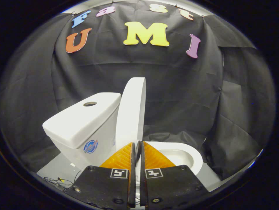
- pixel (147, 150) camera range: 0.11 m
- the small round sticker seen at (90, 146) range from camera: 0.18 m
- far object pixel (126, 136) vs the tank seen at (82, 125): the tank seen at (82, 125)
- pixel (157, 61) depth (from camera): 0.75 m
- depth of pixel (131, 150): 0.11 m
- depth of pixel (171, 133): 1.15 m
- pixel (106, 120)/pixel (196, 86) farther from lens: pixel (196, 86)
